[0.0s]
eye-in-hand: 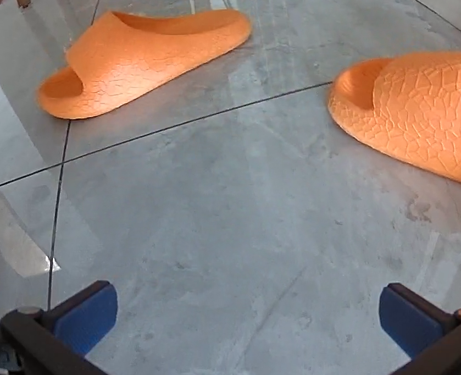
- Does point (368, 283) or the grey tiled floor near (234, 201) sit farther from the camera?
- The grey tiled floor near (234, 201)
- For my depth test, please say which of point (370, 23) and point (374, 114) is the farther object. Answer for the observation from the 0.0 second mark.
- Point (370, 23)
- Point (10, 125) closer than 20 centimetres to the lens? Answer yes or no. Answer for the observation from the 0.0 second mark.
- No
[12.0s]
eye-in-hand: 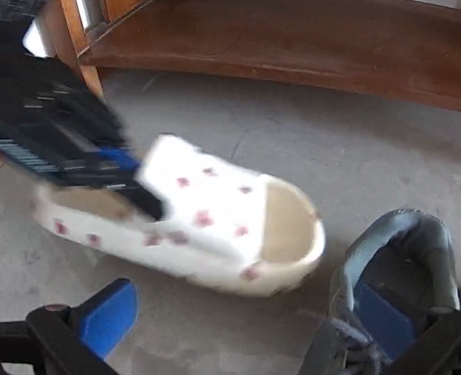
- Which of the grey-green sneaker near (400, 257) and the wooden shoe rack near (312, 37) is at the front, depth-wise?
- The grey-green sneaker
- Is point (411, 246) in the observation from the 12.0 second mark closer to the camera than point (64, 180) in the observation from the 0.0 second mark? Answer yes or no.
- Yes
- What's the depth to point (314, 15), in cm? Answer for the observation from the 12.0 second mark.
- 52.2 centimetres
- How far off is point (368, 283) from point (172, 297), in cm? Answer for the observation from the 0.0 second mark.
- 11.4 centimetres
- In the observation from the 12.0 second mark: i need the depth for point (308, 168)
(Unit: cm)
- 44.7 centimetres
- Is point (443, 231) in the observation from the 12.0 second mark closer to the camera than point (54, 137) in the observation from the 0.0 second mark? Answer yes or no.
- Yes
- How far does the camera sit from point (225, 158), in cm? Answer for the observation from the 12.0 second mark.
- 47.3 centimetres
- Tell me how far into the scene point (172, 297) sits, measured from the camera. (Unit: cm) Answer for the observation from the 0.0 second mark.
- 23.6 centimetres
